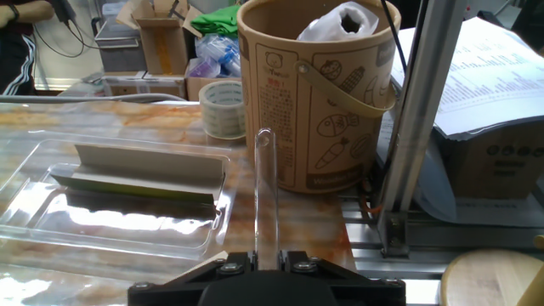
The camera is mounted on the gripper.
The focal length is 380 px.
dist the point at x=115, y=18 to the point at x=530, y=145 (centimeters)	191.3
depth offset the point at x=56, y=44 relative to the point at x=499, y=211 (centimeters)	169.2
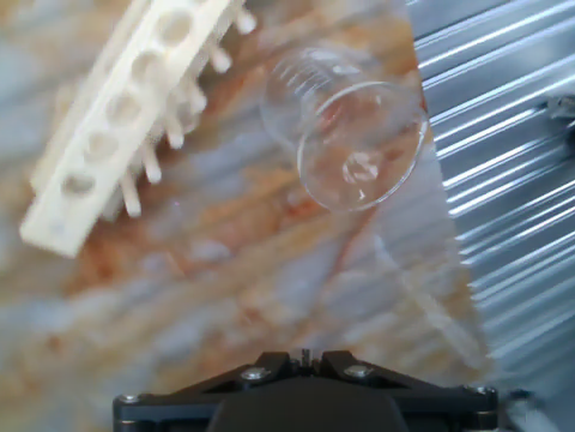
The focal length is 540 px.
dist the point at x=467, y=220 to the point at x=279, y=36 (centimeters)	30.3
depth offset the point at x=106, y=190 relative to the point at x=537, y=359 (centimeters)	-40.7
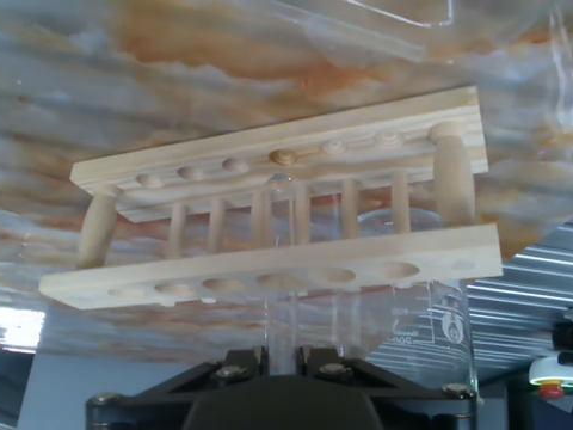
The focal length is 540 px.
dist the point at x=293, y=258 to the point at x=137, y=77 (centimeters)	11.6
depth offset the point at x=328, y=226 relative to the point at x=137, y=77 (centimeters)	13.8
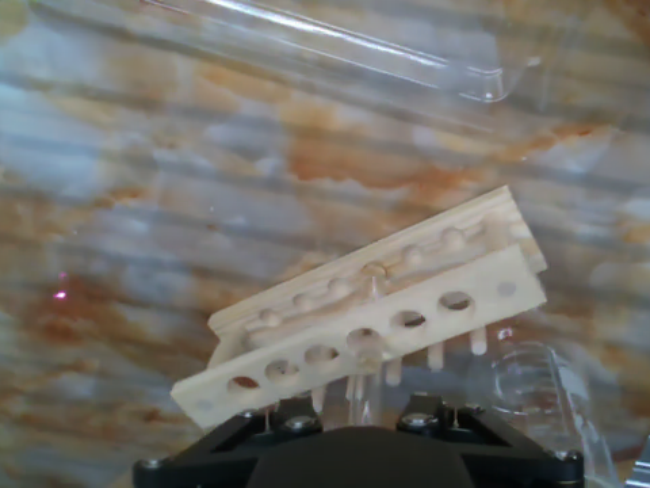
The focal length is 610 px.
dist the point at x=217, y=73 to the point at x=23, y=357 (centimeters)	30.6
